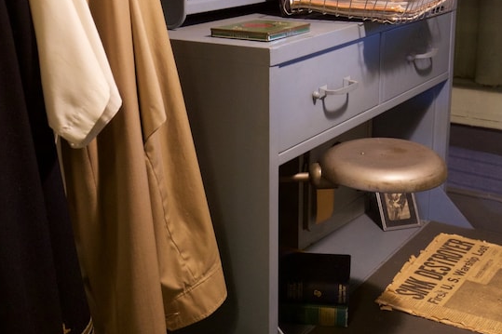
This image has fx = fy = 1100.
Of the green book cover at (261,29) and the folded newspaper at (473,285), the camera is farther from the folded newspaper.
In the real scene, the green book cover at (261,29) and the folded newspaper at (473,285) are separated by 82.0 cm, point to point.
